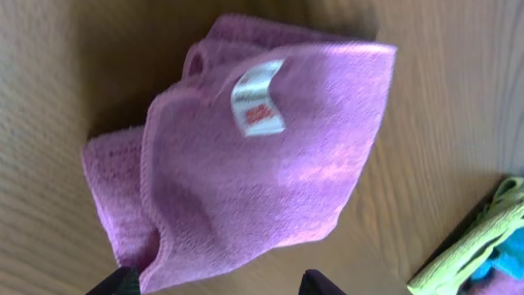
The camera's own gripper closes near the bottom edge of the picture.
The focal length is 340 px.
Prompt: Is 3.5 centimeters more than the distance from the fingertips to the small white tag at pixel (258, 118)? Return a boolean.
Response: False

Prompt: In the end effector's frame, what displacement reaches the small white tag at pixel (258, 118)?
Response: 1.9 centimeters right; 2.6 centimeters up; 7.0 centimeters forward

